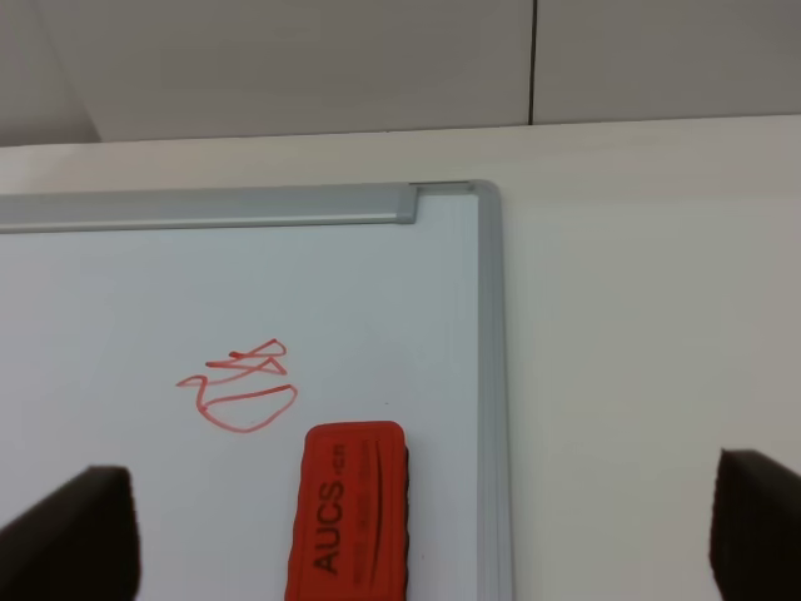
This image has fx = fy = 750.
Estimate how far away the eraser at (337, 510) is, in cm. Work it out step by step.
True size ≈ 5.7 cm
Edge pixels: (297, 510), (407, 510)
Size in pixels = 407 - 297 = 110 px
Distance = focal length × true size / size in pixels = 750 × 5.7 / 110 = 38.9 cm
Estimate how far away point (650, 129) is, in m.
0.646
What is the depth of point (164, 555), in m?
0.409
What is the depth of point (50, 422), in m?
0.481
